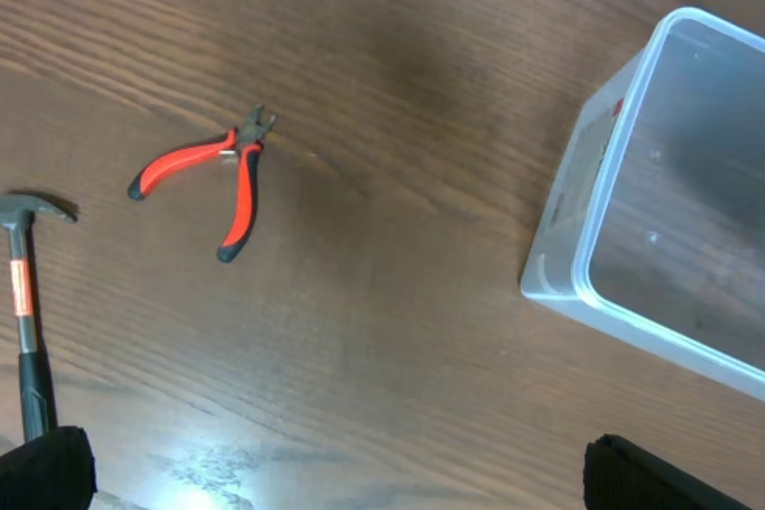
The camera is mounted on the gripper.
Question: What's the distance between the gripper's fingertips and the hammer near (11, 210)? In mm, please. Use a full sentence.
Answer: The Euclidean distance from the gripper fingertips to the hammer near (11, 210) is 320 mm.

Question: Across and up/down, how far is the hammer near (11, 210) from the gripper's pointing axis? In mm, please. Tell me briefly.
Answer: Move 212 mm to the left and 29 mm down.

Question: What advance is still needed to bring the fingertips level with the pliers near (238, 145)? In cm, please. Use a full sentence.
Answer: The axial distance from the jaws to the pliers near (238, 145) is 28.4 cm.

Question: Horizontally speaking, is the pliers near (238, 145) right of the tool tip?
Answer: no

